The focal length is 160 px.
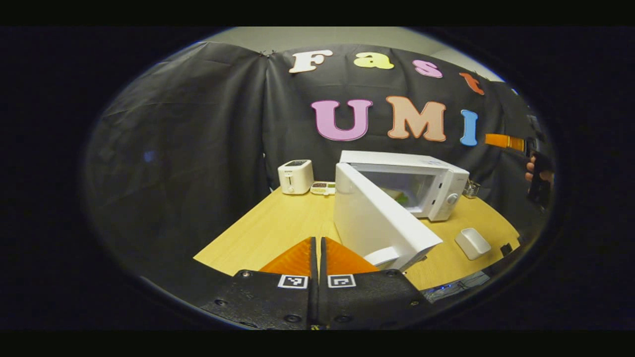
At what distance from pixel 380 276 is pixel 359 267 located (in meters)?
0.02

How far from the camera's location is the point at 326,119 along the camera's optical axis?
0.77 meters

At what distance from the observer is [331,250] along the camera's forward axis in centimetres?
11.5

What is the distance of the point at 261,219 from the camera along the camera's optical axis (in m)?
0.52

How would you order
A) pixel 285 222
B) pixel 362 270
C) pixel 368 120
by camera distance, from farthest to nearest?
pixel 368 120 → pixel 285 222 → pixel 362 270

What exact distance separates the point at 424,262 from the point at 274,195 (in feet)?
2.23

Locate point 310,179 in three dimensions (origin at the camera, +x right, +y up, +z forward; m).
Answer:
(-0.038, 0.012, 0.795)

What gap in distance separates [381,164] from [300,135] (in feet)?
1.85

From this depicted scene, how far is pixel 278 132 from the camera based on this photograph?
32.96 inches

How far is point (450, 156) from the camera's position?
65.9 centimetres

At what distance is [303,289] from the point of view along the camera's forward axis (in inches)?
2.39

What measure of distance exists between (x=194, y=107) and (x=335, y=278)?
30.24 inches

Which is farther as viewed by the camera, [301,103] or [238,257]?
[301,103]

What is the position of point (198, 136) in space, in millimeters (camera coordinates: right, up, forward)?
(-508, 218, 505)

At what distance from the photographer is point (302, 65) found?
65.5 cm

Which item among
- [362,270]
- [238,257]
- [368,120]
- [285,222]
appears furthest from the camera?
[368,120]

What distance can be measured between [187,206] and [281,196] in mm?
450

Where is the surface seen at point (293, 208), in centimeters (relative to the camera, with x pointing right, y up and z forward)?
(-9.8, -12.3, 60.4)

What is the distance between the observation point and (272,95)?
0.75 meters

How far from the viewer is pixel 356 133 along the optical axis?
76.8 cm

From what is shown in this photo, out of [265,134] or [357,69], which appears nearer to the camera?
[357,69]

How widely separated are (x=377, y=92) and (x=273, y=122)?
597 millimetres

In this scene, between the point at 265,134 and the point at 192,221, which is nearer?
the point at 192,221
